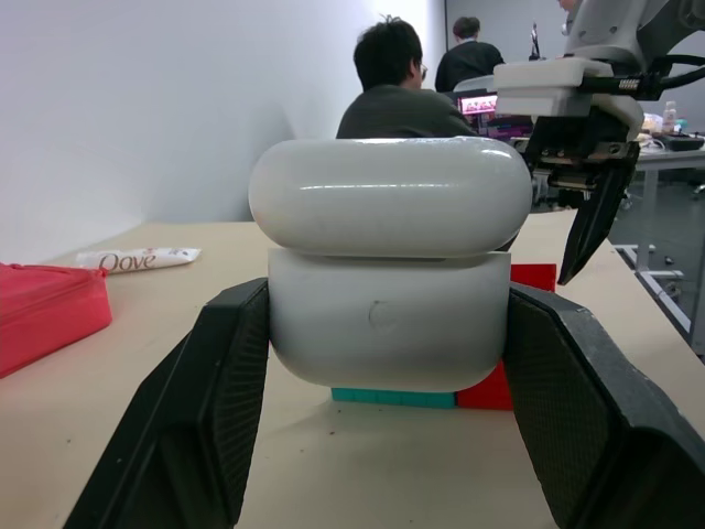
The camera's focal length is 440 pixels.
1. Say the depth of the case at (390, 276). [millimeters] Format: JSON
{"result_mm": 85}
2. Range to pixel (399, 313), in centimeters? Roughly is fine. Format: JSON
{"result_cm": 8}
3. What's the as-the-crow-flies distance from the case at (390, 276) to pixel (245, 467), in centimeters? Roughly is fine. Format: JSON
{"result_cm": 4}
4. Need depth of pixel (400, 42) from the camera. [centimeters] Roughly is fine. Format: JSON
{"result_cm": 113}
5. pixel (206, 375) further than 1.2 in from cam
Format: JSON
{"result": true}
